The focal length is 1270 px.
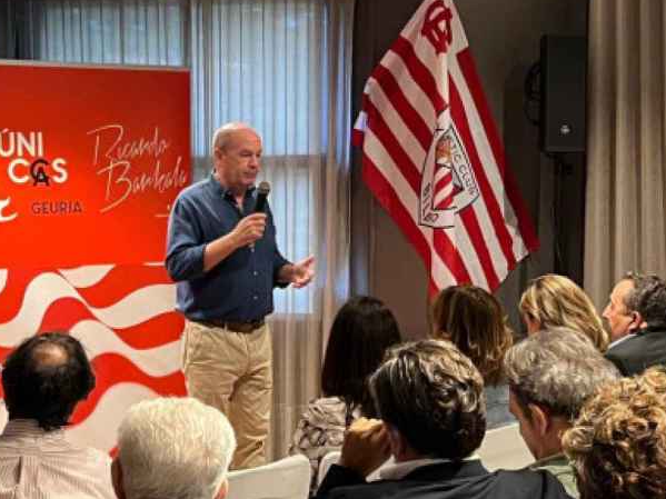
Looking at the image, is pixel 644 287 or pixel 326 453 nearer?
pixel 326 453

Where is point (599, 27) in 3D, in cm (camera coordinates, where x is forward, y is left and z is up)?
(579, -121, 101)

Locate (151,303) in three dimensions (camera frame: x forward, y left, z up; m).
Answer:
(5.75, 0.82, -0.25)

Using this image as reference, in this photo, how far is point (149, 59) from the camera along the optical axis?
637 centimetres

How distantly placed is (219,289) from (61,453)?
6.59 ft

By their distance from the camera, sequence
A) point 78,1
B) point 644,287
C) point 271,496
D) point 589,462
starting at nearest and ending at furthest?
1. point 589,462
2. point 271,496
3. point 644,287
4. point 78,1

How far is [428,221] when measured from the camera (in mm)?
5529

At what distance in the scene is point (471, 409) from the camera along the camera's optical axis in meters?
2.34

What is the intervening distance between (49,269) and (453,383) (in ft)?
11.2

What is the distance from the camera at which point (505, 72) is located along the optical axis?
5.91 meters

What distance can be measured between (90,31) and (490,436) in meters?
3.94

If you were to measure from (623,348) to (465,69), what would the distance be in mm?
1834

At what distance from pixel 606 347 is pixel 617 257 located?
1.77 metres

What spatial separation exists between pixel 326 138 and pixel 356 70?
35cm

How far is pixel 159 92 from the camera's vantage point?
572cm

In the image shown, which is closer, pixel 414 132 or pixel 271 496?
pixel 271 496

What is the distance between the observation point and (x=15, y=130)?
17.5 ft

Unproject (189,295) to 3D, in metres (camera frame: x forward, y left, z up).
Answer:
(4.83, 0.55, -0.17)

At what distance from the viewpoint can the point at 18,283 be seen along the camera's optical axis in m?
5.35

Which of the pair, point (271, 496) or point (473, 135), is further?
point (473, 135)

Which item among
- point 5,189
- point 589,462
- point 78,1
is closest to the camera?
point 589,462

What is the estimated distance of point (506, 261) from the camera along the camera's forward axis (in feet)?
18.9

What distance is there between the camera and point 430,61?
18.0 ft
